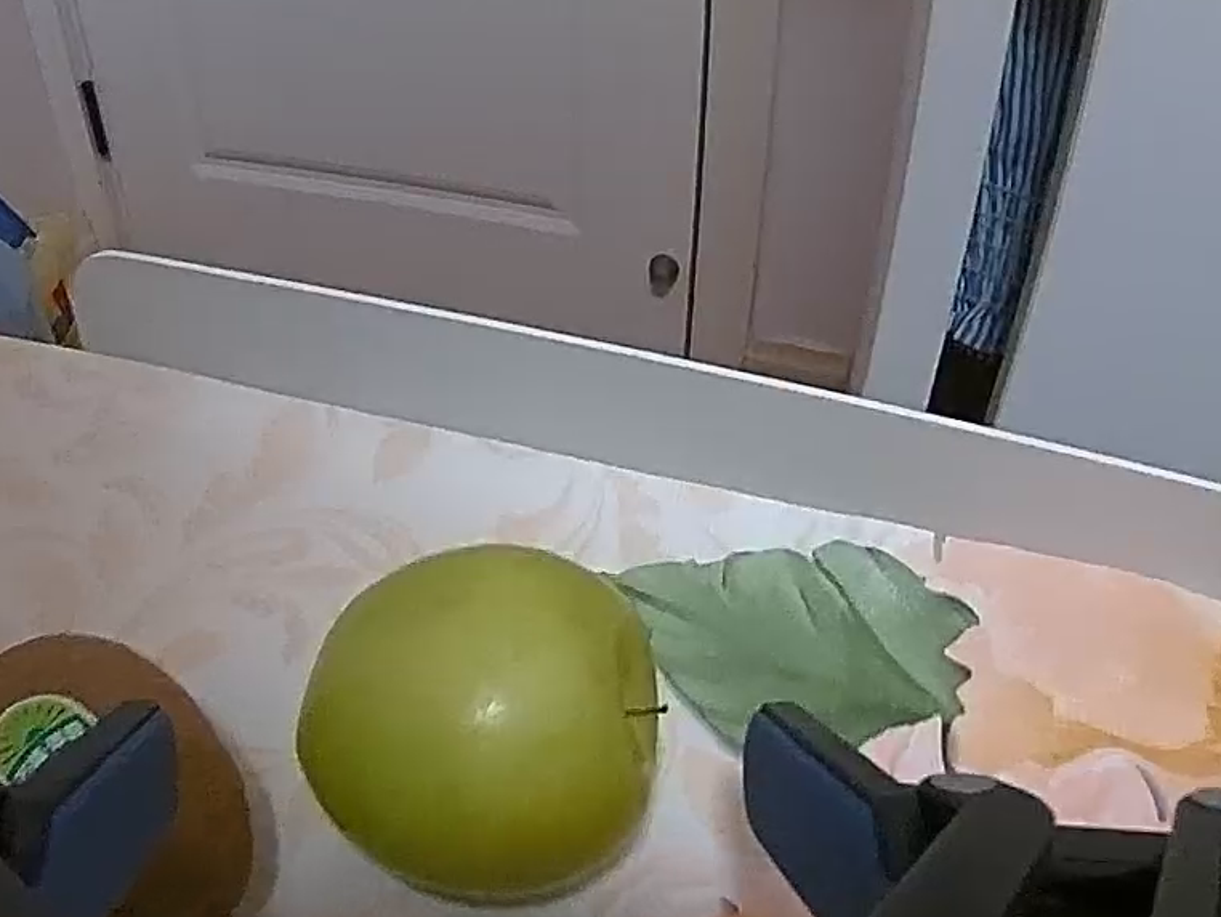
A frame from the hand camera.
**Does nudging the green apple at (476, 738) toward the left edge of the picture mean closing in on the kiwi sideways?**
yes

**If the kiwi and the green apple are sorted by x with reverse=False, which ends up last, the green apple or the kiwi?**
the green apple

